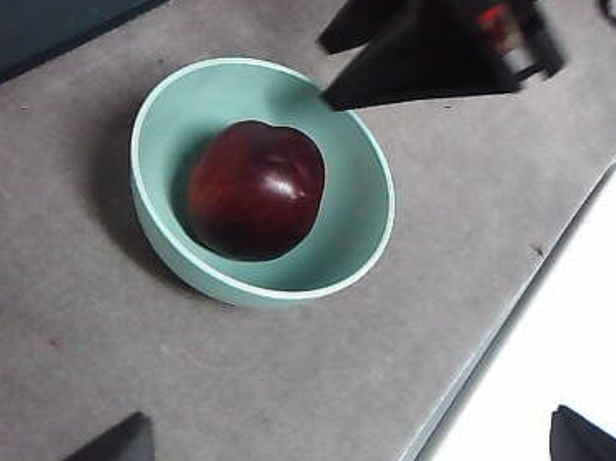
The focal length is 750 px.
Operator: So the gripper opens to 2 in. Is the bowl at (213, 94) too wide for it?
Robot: yes
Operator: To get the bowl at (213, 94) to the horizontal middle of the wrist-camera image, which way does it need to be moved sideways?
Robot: right
